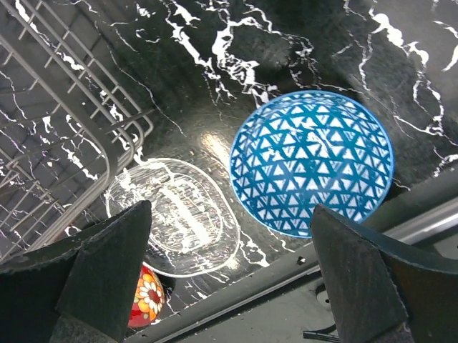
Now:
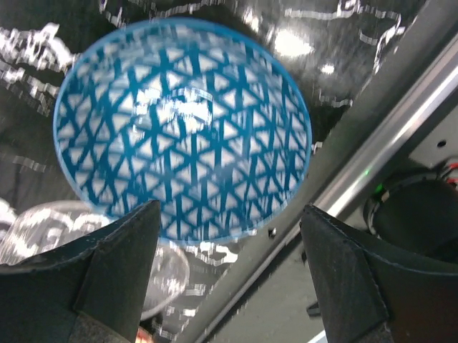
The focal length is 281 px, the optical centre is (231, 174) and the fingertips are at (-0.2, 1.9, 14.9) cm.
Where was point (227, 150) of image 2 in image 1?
[315, 180]
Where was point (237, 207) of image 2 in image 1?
[308, 219]
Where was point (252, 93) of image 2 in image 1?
[353, 153]
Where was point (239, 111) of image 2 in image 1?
[337, 160]
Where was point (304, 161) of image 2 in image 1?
[373, 206]
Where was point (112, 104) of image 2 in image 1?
[269, 120]
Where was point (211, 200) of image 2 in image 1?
[290, 207]
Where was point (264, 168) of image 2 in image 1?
[338, 202]
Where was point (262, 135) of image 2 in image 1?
[346, 180]
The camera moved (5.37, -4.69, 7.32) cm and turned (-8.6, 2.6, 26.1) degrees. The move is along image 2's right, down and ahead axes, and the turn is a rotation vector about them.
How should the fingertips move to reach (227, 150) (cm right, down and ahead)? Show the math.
Match in image 1: (315, 180)
Lens distortion: small
Without the rotation = (315, 180) rotated by (8.6, -2.6, -26.1) degrees = (288, 104)
Disparity in x = 288 - 227 = 61 px
Pixels from centre = 288 - 231 = 57 px
Depth = (focal length · move right - pixels from centre · move ahead) / disparity = (281 · 5.37 - 57 · 7.32) / 61 = (1508.97 - 417.24) / 61 = 1091.73 / 61 = 17.9 cm
Right of the camera = (x - centre x) · depth / focal length = (227 - 231) · 17.9 / 281 = -0.3 cm
Down from the camera = (y - centre y) · depth / focal length = (150 - 174) · 17.9 / 281 = -1.5 cm
From the fingertips = (right, down, depth) - fingertips = (-0.3, -1.5, 17.9) - (-0.2, 1.9, 14.9) = (-0.1, -3.4, 3.0) cm
Between the fingers? no
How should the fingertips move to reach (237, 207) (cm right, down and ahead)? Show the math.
Match in image 1: (308, 219)
Lens distortion: small
Without the rotation = (308, 219) rotated by (8.6, -2.6, -26.1) degrees = (297, 143)
Disparity in y = 143 - 207 = -64 px
Pixels from centre = 143 - 174 = -31 px
Depth = (focal length · move down - pixels from centre · move ahead) / disparity = (281 · (-4.69) - (-31) · 7.32) / (-64) = (-1317.89 - (-226.92)) / (-64) = -1090.97 / (-64) = 17.0 cm
Right of the camera = (x - centre x) · depth / focal length = (237 - 231) · 17.0 / 281 = 0.4 cm
Down from the camera = (y - centre y) · depth / focal length = (207 - 174) · 17.0 / 281 = 2.0 cm
From the fingertips = (right, down, depth) - fingertips = (0.4, 2.0, 17.0) - (-0.2, 1.9, 14.9) = (0.6, 0.1, 2.1) cm
Between the fingers? maybe
